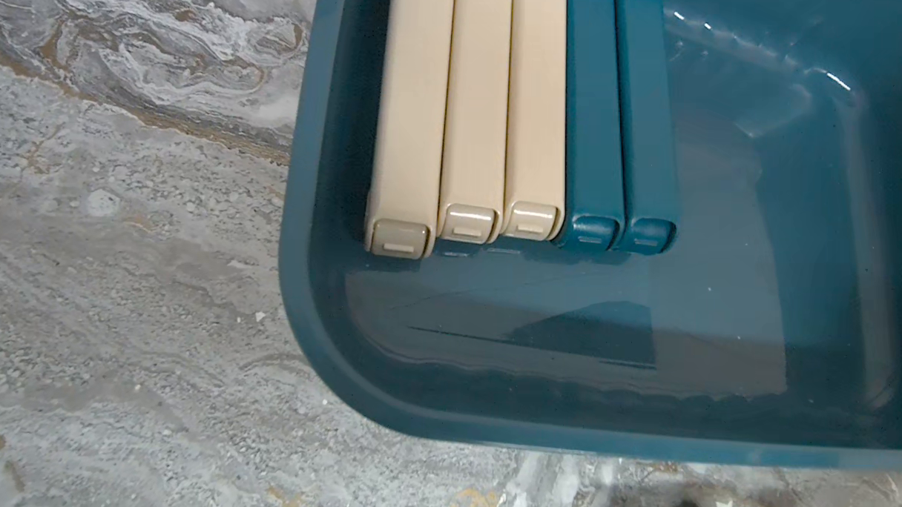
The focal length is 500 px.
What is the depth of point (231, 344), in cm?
19.2
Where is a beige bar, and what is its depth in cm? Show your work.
Pixel: (401, 216)
Edges: (382, 80), (446, 85)
Size in pixels = sqrt((446 - 382)**2 + (85 - 80)**2) = 64 px
Actual size ~ 2.6 cm
Depth = focal length * actual size / size in pixels = 500 * 2.6 / 64 = 20.3 cm
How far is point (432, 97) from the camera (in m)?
0.204
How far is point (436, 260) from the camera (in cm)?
22.3
